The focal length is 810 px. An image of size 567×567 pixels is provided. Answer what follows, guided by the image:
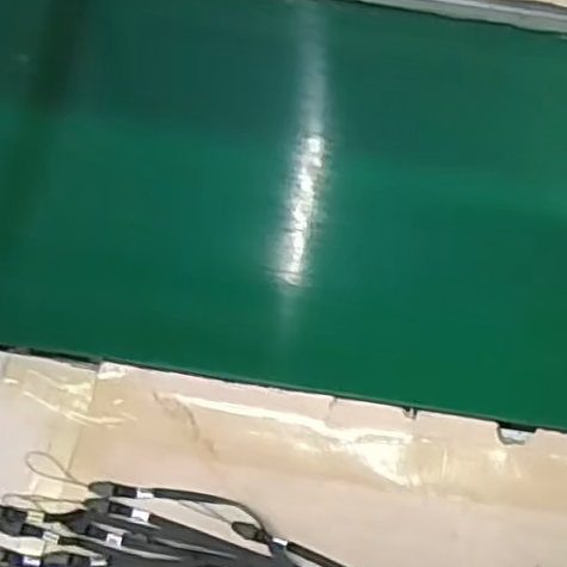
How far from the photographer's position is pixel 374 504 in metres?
0.561

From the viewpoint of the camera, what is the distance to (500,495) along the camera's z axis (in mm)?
552

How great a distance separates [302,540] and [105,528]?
13.5 cm

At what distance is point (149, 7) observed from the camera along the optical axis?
0.813 meters

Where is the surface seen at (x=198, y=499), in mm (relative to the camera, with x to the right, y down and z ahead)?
(-59, 153, 574)

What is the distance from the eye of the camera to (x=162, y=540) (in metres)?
0.561

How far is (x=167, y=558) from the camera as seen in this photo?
55.6 centimetres

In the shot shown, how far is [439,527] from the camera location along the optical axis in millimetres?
551

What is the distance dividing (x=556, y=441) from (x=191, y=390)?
0.891ft

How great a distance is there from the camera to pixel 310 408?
1.942 ft

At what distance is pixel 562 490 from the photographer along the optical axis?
547 mm

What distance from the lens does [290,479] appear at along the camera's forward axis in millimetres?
568

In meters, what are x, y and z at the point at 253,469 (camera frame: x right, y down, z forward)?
(-0.020, 0.133, 0.575)

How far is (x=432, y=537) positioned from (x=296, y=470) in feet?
0.353

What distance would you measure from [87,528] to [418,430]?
0.239 meters

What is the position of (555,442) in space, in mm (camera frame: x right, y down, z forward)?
(197, 115, 560)
